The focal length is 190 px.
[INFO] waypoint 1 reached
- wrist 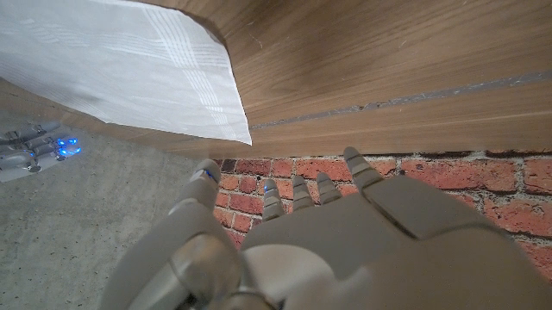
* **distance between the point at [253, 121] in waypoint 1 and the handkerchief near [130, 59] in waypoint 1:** 21.3 centimeters
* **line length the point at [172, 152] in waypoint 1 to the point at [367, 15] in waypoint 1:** 90.5 centimeters
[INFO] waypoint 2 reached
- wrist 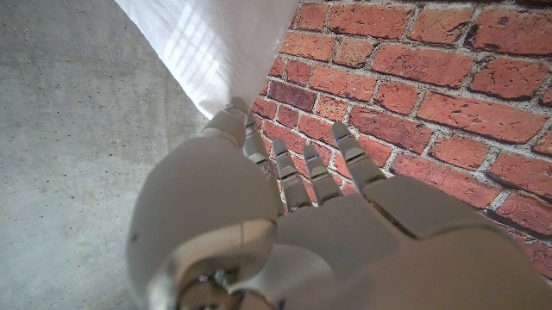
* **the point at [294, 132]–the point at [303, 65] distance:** 19.4 centimeters
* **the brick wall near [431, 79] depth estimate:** 41.2 centimeters
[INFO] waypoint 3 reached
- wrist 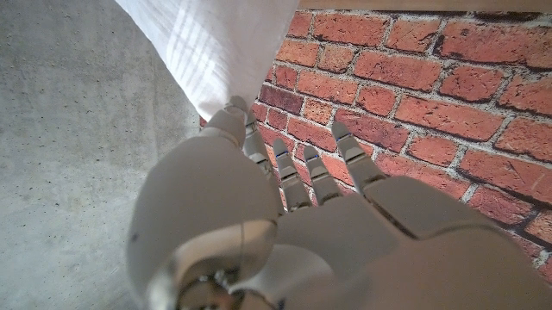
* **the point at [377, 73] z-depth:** 47.8 centimeters
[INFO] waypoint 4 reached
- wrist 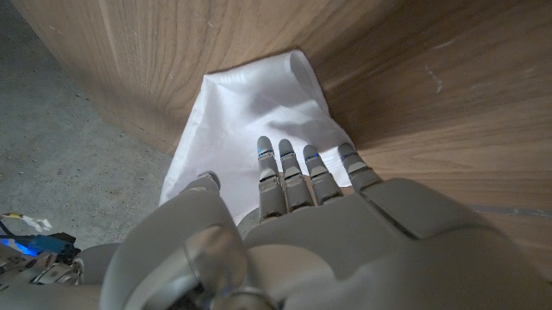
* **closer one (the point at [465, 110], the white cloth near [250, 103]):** The point at [465, 110]
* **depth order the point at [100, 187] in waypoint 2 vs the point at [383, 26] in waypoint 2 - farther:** The point at [100, 187] in waypoint 2
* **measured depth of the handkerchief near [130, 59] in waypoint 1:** 24.3 centimeters
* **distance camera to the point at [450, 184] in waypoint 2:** 42.8 centimeters
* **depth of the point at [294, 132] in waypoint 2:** 65.8 centimeters
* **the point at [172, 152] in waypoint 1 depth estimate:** 88.2 centimeters
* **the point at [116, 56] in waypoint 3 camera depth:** 69.1 centimeters
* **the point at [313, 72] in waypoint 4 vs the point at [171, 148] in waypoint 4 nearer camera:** The point at [313, 72] in waypoint 4
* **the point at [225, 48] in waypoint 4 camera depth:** 13.4 centimeters
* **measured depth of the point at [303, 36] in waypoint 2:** 56.4 centimeters
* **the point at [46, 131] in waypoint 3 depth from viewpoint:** 61.6 centimeters
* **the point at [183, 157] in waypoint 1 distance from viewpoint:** 95.4 centimeters
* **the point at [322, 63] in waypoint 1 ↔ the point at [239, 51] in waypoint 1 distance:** 9.0 centimeters
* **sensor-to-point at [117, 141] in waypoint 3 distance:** 78.4 centimeters
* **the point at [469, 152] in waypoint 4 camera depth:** 12.6 centimeters
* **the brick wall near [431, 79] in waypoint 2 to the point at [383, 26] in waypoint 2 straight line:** 15.4 centimeters
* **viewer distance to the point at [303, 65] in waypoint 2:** 58.3 centimeters
